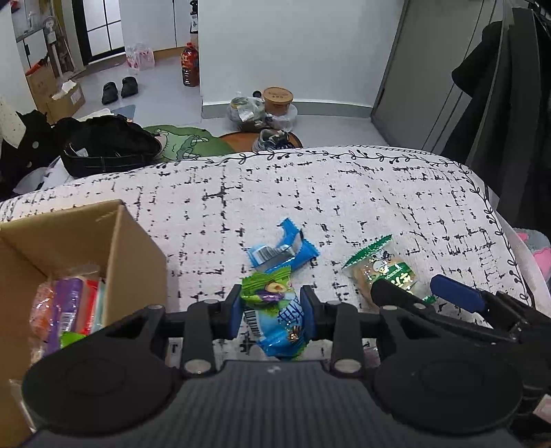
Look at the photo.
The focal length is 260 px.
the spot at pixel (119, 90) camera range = 1373 mm
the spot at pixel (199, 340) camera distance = 72 mm
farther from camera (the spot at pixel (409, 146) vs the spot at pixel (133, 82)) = the spot at pixel (133, 82)
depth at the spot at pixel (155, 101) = 1260 mm
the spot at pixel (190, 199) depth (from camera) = 267 mm
